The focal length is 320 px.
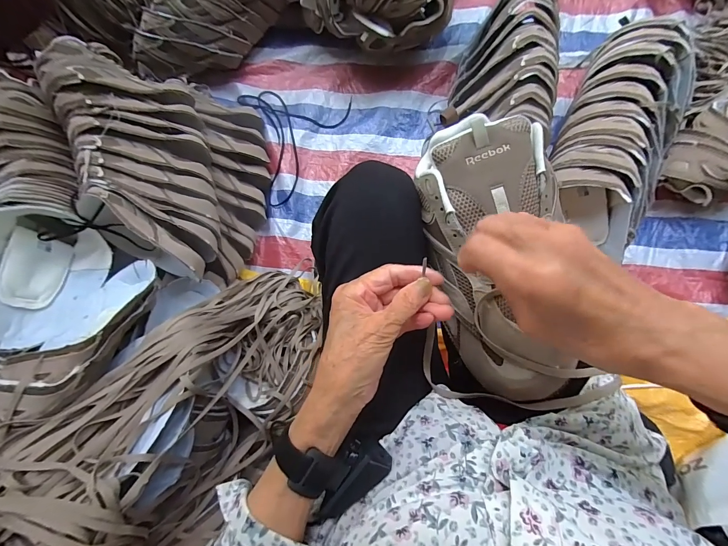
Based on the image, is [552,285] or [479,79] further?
[479,79]

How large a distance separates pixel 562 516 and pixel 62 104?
35.89 inches

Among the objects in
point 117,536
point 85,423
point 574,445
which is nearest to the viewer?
point 574,445

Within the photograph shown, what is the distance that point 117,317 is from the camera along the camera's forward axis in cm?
45.1

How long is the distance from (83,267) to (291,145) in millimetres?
524

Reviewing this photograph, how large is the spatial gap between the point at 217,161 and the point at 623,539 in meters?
0.83

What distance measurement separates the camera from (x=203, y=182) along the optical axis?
24.63 inches

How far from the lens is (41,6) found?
0.72 m

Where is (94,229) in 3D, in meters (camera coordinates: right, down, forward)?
(-0.518, -0.083, 0.621)

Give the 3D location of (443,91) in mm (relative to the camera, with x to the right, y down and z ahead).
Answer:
(205, -469, 834)

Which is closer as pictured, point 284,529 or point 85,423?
point 284,529

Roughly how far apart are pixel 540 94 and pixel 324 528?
0.79 metres

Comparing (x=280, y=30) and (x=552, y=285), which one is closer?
(x=552, y=285)

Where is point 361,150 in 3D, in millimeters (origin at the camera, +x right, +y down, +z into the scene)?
(-7, -314, 826)

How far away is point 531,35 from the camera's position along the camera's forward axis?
649 millimetres

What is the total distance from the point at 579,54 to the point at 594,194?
0.40 m

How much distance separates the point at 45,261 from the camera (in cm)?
59.8

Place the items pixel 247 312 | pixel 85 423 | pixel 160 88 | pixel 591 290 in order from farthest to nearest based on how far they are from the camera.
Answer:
pixel 160 88, pixel 247 312, pixel 85 423, pixel 591 290

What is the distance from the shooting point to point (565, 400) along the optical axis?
305 mm

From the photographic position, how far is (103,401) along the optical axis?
15.86 inches

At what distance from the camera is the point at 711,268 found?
0.72 meters

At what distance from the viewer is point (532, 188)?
289 millimetres

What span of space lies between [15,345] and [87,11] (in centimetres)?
80.2
